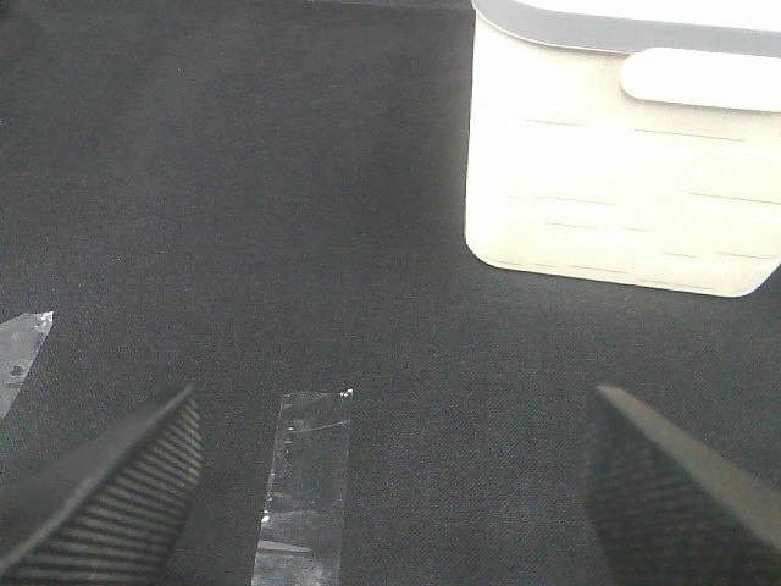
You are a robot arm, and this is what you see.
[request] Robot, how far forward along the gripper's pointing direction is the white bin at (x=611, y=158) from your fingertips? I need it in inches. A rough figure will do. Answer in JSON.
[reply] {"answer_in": 9}
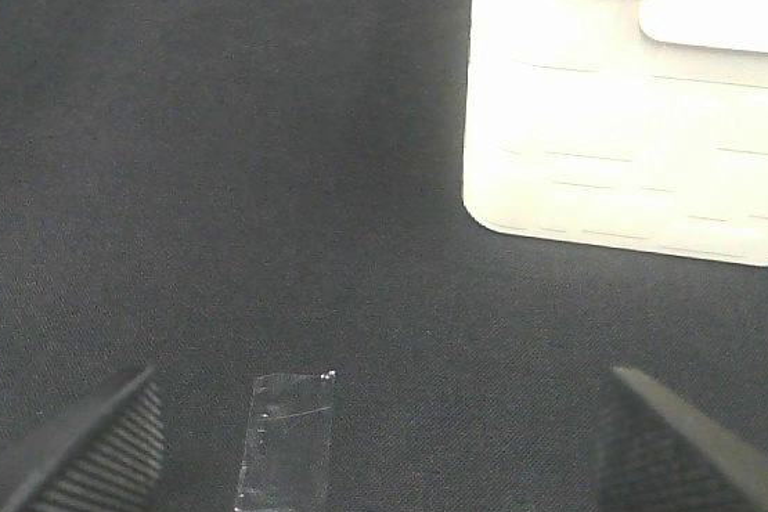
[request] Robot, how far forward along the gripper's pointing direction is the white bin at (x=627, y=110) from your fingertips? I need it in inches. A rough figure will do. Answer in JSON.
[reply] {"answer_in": 9}
